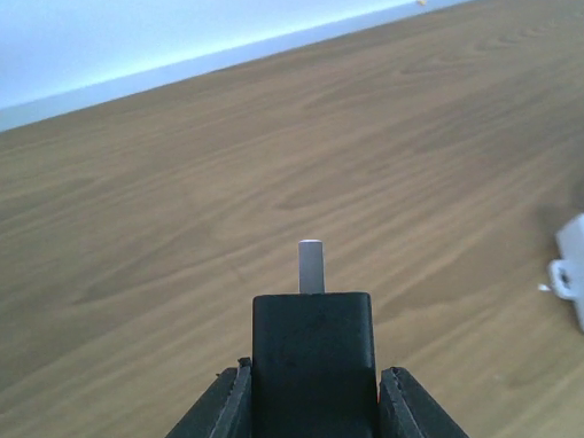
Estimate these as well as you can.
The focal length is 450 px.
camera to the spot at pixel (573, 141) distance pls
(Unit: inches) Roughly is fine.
15 in
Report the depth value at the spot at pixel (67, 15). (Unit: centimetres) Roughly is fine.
27 cm
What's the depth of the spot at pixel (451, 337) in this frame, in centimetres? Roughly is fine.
26 cm
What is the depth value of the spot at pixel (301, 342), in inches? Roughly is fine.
4 in
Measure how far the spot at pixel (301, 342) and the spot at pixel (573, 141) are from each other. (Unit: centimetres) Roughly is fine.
38 cm
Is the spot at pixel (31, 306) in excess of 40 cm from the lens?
Nope
